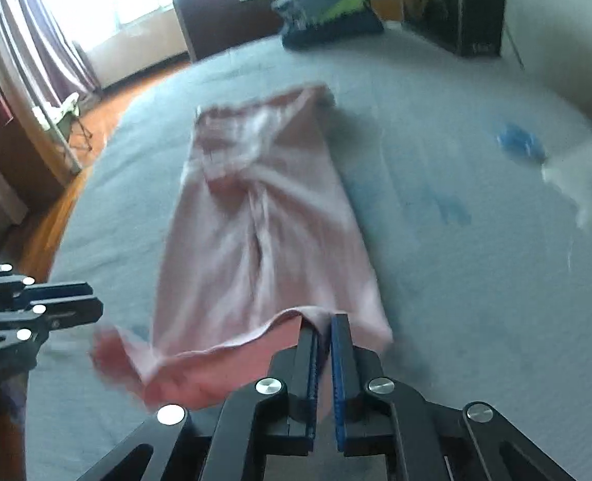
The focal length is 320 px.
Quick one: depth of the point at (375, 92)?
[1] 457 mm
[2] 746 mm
[1]
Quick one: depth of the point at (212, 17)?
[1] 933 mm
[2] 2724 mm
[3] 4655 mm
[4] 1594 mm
[4]
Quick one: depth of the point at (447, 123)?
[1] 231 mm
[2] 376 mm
[2]
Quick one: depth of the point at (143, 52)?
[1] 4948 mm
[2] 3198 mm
[2]
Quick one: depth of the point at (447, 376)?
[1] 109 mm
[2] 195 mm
[2]
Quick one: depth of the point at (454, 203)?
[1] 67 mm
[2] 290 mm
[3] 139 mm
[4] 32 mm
[2]
